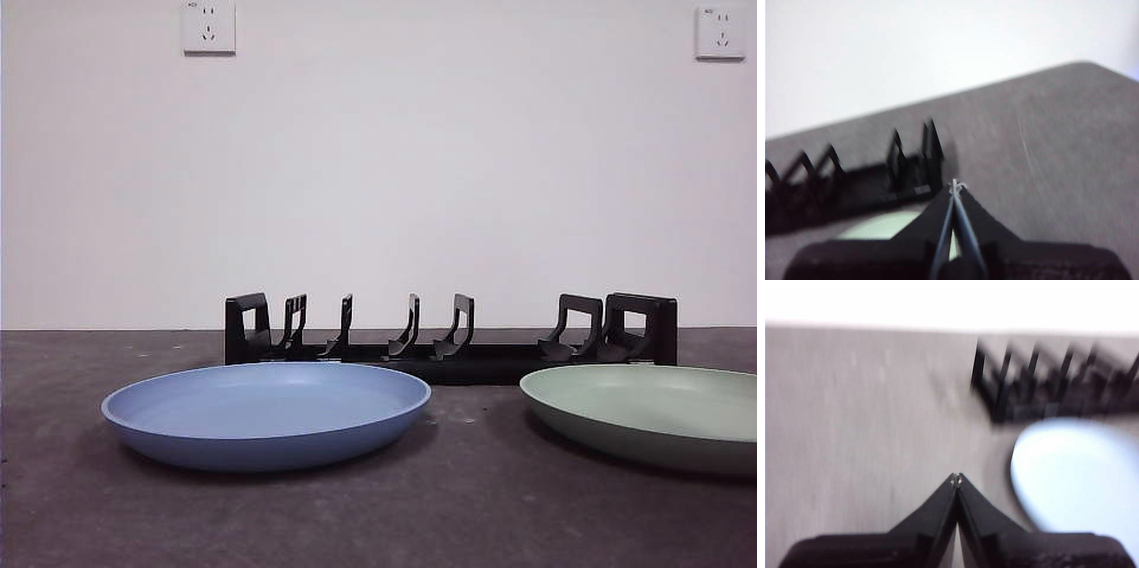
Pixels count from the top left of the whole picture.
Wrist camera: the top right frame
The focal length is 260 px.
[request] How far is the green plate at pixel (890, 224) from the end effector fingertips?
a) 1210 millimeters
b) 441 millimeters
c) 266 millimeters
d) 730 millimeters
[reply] c
